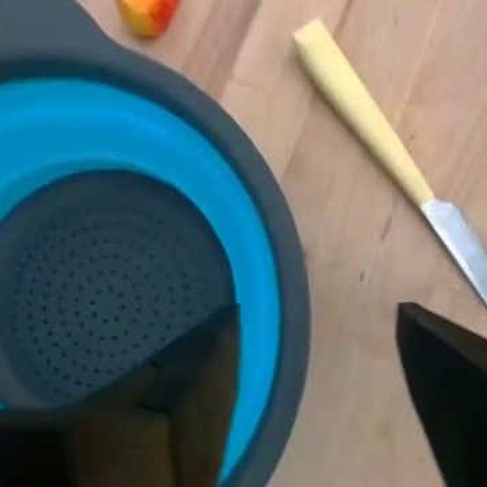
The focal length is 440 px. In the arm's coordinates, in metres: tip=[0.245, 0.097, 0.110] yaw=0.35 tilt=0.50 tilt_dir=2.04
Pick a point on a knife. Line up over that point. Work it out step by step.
Knife: pixel (325, 62)
Going straight down, the gripper lands at: (312, 314)
Gap right in the picture ≈ 0.007 m
Gap up in the picture ≈ 0.126 m
Picture right, in the arm's axes = (cos(yaw), sin(yaw)) = (cos(0.35), sin(0.35)) = (0.939, 0.343)
Picture up, in the arm's axes = (-sin(yaw), cos(yaw)) = (-0.343, 0.939)
Move = gap right × picture right + gap up × picture up = 0.007 × (0.939, 0.343) + 0.126 × (-0.343, 0.939) = (-0.037, 0.121) m
Goal = tip + move = (0.245, 0.097) + (-0.037, 0.121) = (0.208, 0.218) m
Distance to move = √((-0.037)² + 0.121²) = 0.127 m
Lined up already (within 0.02 m)? 0.127 ≥ 0.02, so no
